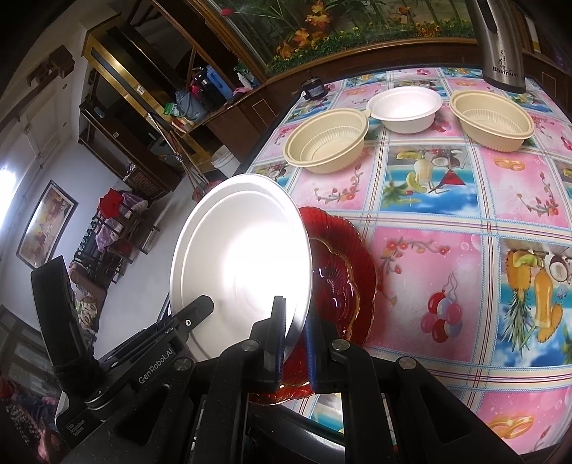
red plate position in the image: (343,282)
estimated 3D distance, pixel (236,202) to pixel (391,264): 6.2 inches
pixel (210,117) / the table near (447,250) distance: 71.2 inches
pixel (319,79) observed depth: 19.1 inches
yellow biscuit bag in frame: No
